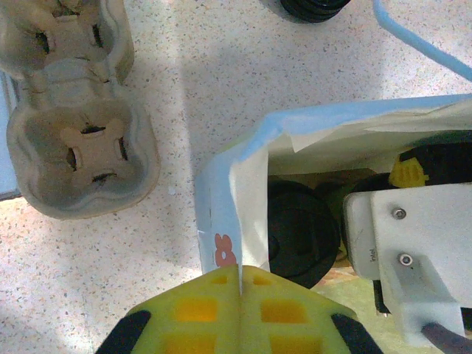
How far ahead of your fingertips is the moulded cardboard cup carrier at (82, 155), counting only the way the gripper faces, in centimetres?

That'd be 17.3 cm.

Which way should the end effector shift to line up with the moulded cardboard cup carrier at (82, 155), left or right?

That's left.

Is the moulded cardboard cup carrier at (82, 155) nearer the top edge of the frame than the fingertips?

Yes.

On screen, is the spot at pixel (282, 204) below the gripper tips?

No.

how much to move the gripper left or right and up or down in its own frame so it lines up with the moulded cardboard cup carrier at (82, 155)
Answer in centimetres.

Go 14.6 cm to the left and 2.9 cm down.

